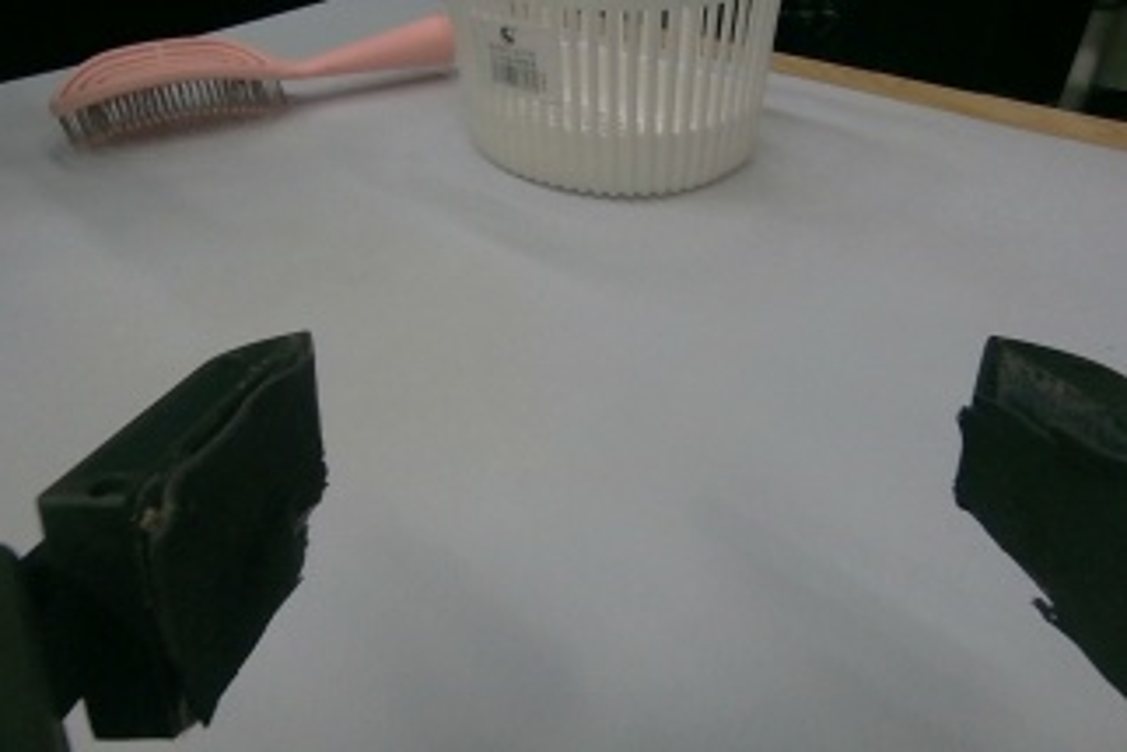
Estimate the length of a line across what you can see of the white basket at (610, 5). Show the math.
True span ≈ 13.5 cm
Edge pixels: (460, 54), (768, 54)
Apparent span = 768 - 460 = 308 px
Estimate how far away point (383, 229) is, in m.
0.330
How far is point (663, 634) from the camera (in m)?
0.174
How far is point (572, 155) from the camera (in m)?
0.333
